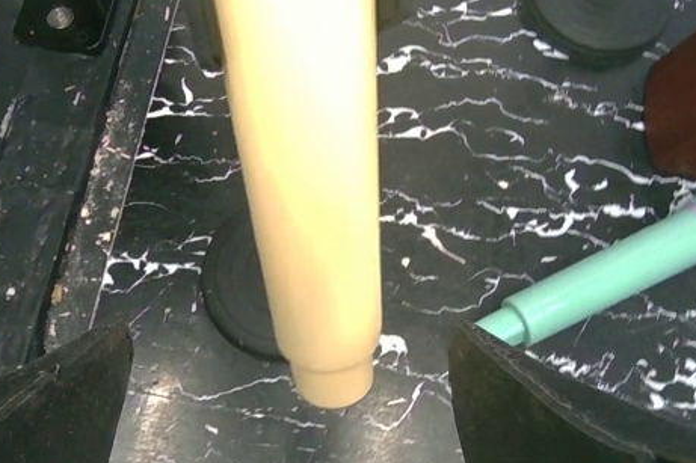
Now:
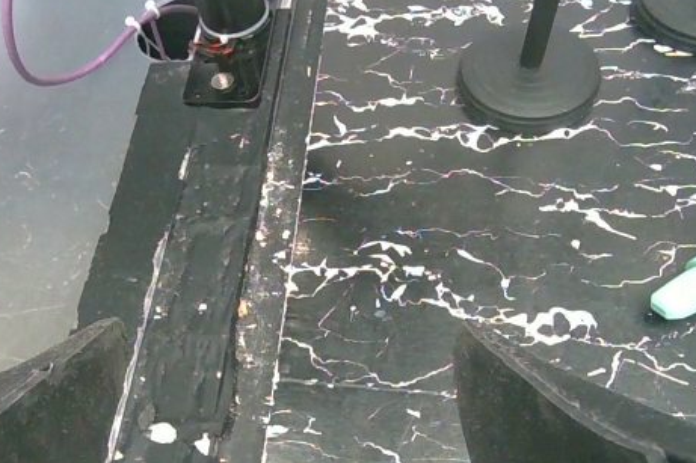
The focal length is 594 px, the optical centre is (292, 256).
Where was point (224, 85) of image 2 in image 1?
[61, 23]
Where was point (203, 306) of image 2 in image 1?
[11, 291]
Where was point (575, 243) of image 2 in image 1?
[406, 261]
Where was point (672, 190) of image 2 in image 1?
[512, 213]
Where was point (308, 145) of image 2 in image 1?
[149, 112]
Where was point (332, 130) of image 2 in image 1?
[177, 96]
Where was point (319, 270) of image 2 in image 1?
[138, 263]
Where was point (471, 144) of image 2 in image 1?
hidden
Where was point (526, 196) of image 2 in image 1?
hidden
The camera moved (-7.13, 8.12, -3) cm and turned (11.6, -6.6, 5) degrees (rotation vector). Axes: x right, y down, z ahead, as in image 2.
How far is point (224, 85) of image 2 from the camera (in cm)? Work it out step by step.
In image 1: (61, 23)
Lens distortion: small
Corrected for the turn = (61, 23) rotated by (-11.6, 6.6, -5) degrees = (134, 175)
Shift in x = 134 − 224 = -90 px
Pixels from centre = 134 − 292 = -158 px
Depth = (focal length × move right − pixels from centre × move ahead) ÷ shift = (594 × (-7.13) − (-158) × (-3)) ÷ (-90) = (-4235.22 − 474) ÷ (-90) = -4709.22 ÷ (-90) = 52.3 cm
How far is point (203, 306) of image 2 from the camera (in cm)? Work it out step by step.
In image 1: (11, 291)
Lens distortion: small
Corrected for the turn = (11, 291) rotated by (-11.6, 6.6, -5) degrees = (92, 432)
Shift in y = 432 − 306 = 126 px
Pixels from centre = 432 − 256 = 176 px
Depth = (focal length × move down − pixels from centre × move ahead) ÷ shift = (594 × 8.12 − 176 × (-3)) ÷ 126 = (4823.28 − (-528)) ÷ 126 = 5351.28 ÷ 126 = 42.5 cm
